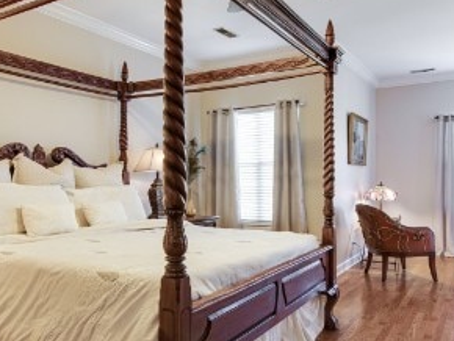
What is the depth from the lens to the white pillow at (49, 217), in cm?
294.9
